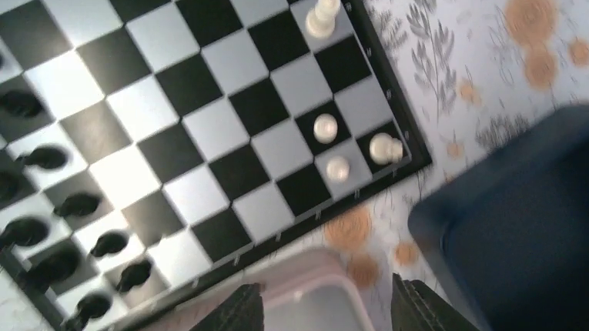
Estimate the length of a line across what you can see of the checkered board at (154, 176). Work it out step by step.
Actual span ≈ 24.9 cm
Opposite edges: (15, 176), (406, 176)
Apparent span = 406 - 15 = 391 px
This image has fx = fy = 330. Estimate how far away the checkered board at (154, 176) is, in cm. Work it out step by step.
Depth = focal length × actual span / apparent span = 330 × 24.9 / 391 = 21.0 cm
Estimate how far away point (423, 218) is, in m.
0.242
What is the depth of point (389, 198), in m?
0.258
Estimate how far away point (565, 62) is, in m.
0.269
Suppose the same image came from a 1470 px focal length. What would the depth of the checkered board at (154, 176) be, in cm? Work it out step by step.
Depth = focal length × actual span / apparent span = 1470 × 24.9 / 391 = 93.6 cm
